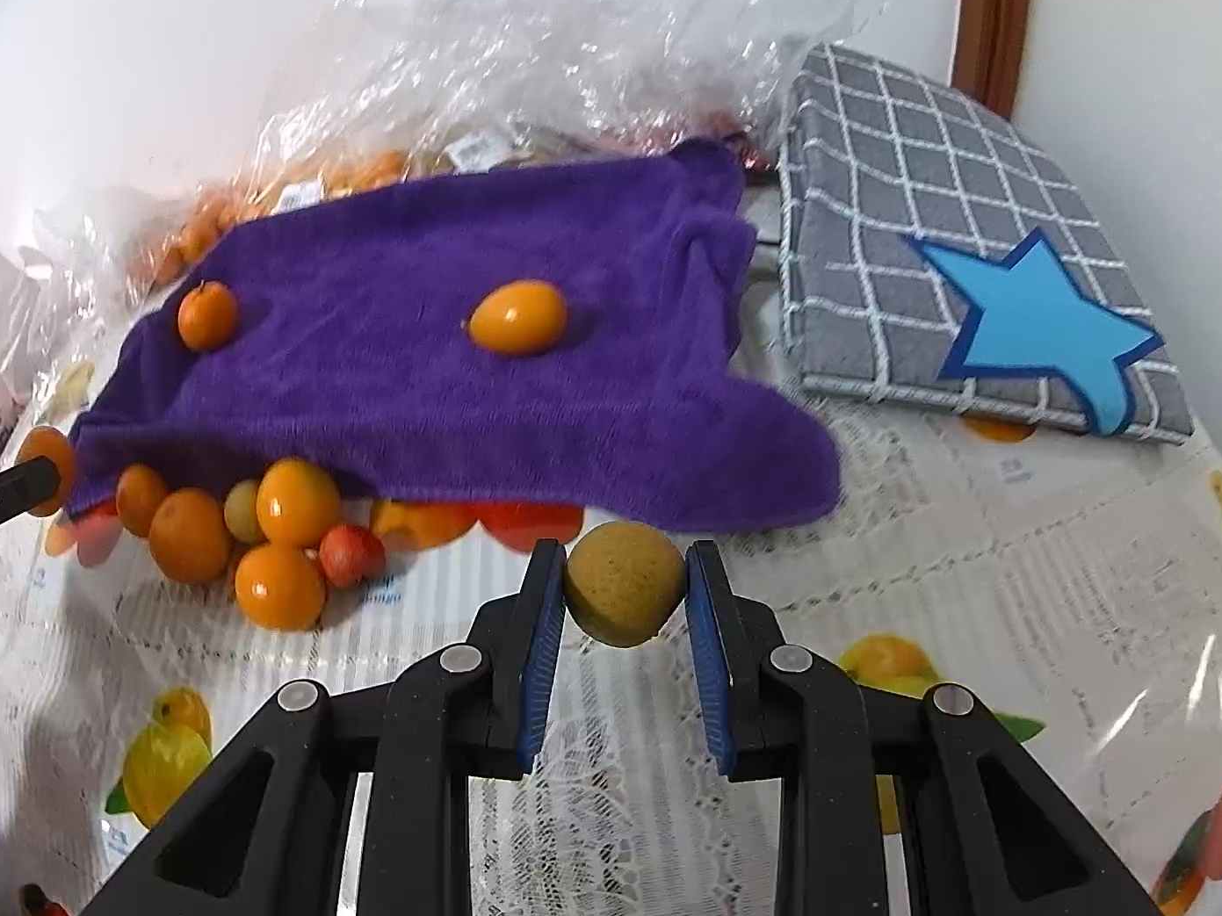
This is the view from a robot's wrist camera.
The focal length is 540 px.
If this photo were printed on clear film and viewed from the back, would the blue star at column 1032, row 322 be on the right or left of the yellow-brown round fruit at column 626, row 580? Answer: Left.
If the robot collected items in top-down order as shown in the photo, which of the yellow-brown round fruit at column 626, row 580 or the blue star at column 1032, row 322 would be collected earlier? Answer: The blue star.
For someone standing in front of the camera and facing it, is the blue star at column 1032, row 322 to their right or left? Answer: Left.
Applying a synthetic depth-of-field filter focused right near the lens, which would lose less detail, the yellow-brown round fruit at column 626, row 580 or the blue star at column 1032, row 322? Answer: The yellow-brown round fruit.
When rendering a z-buffer whose values increase with distance from the camera, which has the larger value, the blue star at column 1032, row 322 or the yellow-brown round fruit at column 626, row 580? Answer: The blue star.
